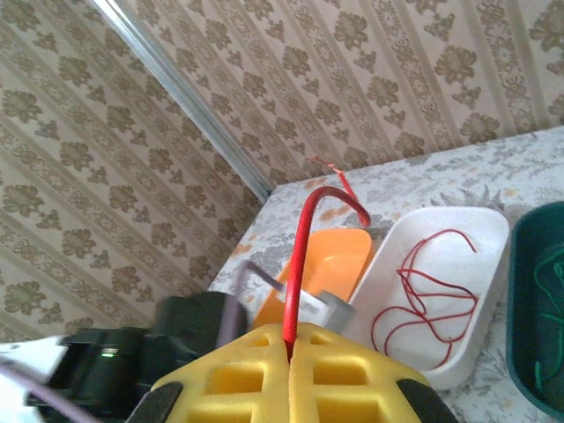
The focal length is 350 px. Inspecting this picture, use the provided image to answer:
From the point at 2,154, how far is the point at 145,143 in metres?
0.294

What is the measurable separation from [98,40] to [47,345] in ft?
2.581

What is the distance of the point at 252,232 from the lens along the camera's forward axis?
3.093 ft

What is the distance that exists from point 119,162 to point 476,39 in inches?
30.51

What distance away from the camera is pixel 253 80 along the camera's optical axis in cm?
82.2

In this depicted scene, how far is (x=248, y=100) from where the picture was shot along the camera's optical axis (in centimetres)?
87.8

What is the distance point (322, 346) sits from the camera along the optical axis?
7.6cm

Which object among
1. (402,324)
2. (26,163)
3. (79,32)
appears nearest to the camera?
(402,324)

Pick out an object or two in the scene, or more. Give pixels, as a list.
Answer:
- red cable [298,264]

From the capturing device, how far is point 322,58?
69.7cm

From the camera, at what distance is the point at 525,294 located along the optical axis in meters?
0.377

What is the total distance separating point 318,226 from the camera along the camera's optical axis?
773 mm

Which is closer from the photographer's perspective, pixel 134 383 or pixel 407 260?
pixel 134 383

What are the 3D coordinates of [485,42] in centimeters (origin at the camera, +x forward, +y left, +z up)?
(54.3, -32.0, 26.9)

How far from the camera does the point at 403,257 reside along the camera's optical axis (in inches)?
20.97

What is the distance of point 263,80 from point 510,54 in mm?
491

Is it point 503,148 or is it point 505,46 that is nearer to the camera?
point 505,46

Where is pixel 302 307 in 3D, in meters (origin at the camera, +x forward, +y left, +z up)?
(0.316, -0.017, -0.088)
